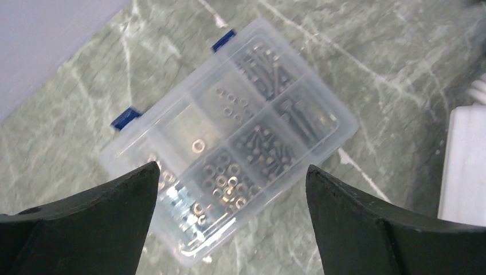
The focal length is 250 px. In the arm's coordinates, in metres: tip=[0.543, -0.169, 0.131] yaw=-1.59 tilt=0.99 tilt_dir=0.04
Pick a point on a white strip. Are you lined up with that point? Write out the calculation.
White strip: pixel (347, 160)
Where the gripper would land, going straight down: (246, 166)
Error right in the picture ≈ 0.103 m
Error up in the picture ≈ 0.007 m
Picture right, in the arm's axes = (cos(yaw), sin(yaw)) = (cos(-1.59), sin(-1.59)) = (-0.019, -1.000)
Picture up, in the arm's axes = (-sin(yaw), cos(yaw)) = (1.000, -0.019)
Move = error right × picture right + error up × picture up = 0.103 × (-0.019, -1.000) + 0.007 × (1.000, -0.019) = (0.005, -0.103) m
Target = tip + move = (0.543, -0.169) + (0.005, -0.103) = (0.548, -0.272) m
Length of the move = √(0.005² + (-0.103)²) = 0.103 m
Lined up (within 0.02 m)? 0.103 ≥ 0.02, so no
